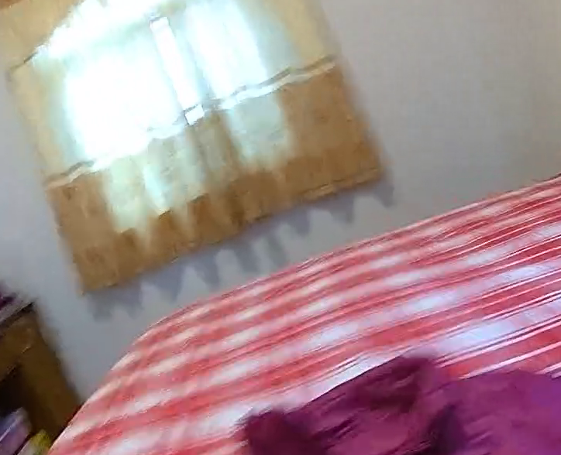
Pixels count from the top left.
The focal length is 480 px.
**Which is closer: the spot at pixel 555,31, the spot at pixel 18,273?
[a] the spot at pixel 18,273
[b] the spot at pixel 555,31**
b

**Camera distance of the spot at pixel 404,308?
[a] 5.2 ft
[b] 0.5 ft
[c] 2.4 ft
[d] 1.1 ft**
c

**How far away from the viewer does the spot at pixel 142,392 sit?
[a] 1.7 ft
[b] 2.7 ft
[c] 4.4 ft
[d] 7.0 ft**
b

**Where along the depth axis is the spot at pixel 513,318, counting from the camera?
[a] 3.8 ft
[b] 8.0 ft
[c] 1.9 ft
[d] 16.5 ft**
c

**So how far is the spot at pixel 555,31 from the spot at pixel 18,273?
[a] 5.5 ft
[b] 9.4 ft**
b

